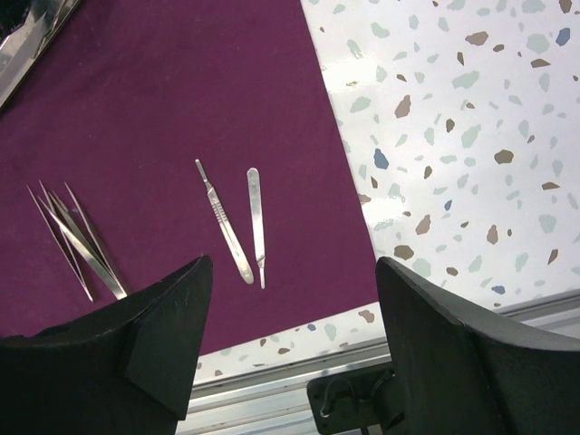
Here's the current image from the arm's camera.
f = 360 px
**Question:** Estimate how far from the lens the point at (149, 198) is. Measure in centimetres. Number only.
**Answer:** 35.0

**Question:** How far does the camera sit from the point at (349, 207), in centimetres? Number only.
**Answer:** 35.9

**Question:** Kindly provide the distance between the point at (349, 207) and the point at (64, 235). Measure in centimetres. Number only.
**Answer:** 28.7

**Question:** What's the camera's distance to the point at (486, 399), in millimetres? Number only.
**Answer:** 64

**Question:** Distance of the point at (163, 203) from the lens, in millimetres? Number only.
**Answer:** 352

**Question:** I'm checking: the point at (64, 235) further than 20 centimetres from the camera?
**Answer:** Yes.

